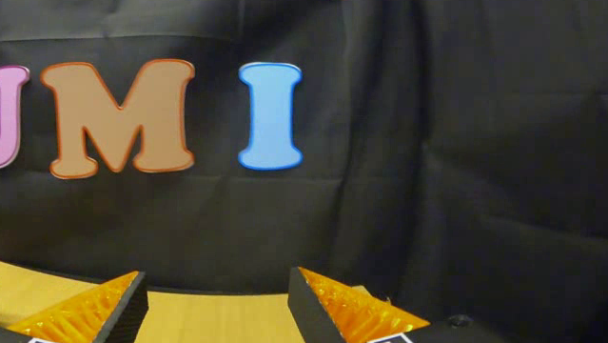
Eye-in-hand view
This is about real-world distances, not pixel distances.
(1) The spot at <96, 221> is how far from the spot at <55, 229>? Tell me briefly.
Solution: Approximately 127 millimeters.
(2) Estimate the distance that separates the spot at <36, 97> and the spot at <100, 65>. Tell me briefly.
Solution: Close to 188 millimeters.
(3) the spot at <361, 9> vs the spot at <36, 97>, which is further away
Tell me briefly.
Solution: The spot at <361, 9>, I'd say.
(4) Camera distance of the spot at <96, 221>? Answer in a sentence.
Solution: That's 619 millimeters.
